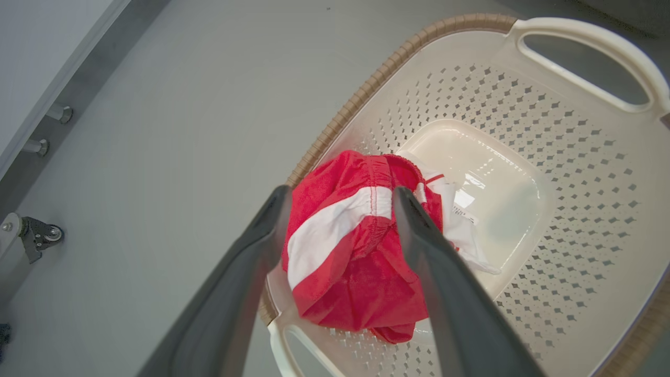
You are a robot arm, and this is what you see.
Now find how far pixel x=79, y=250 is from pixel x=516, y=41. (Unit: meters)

0.73

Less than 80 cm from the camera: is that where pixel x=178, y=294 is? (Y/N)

Y

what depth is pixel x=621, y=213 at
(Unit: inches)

8

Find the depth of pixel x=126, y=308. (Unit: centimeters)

42

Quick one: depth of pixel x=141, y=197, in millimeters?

450

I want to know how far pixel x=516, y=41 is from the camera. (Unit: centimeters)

20

